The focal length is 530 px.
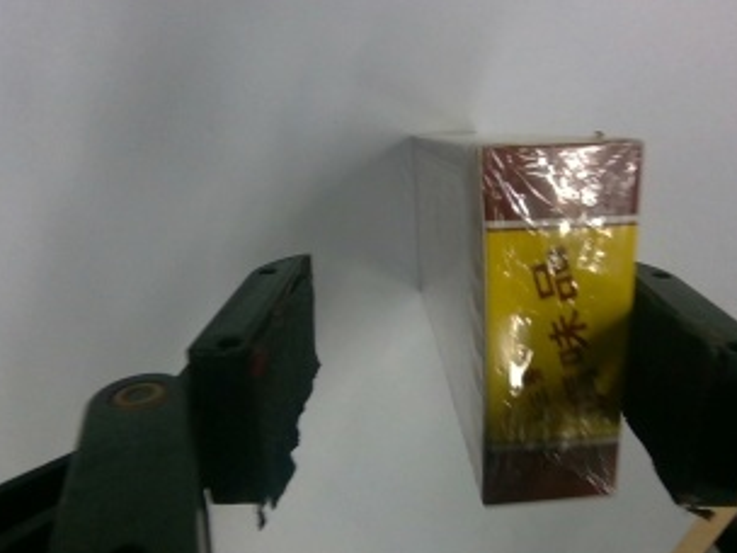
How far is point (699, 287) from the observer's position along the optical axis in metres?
0.20

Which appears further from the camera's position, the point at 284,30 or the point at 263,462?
the point at 284,30

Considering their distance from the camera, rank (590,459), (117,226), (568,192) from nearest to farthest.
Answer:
(568,192) < (590,459) < (117,226)

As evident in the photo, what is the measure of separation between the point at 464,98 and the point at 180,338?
0.458ft

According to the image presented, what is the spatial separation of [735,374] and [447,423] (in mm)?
163

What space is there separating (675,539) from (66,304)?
0.917ft

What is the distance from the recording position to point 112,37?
182 mm

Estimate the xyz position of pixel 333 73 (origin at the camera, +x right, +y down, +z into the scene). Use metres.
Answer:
(-0.012, -0.069, 0.182)

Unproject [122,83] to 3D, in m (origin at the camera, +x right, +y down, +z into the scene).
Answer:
(-0.083, -0.066, 0.186)

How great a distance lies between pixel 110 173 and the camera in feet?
0.64

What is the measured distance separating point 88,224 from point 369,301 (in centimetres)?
10.6

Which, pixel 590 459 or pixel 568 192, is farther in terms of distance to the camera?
pixel 590 459

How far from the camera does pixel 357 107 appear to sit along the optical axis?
18.5cm

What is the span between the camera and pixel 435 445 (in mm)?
220

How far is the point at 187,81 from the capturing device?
0.605 ft

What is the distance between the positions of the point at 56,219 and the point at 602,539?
0.26 meters

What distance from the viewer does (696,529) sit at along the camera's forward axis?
22.8 centimetres

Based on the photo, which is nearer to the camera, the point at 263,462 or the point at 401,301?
the point at 263,462

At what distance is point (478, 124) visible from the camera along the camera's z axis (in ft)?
0.60

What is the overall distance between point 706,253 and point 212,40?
197 mm

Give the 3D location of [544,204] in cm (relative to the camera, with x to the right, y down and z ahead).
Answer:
(2.2, -0.9, 6.5)

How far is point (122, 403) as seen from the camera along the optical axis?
0.07m

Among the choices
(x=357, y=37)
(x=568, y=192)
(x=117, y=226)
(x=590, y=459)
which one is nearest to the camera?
(x=568, y=192)
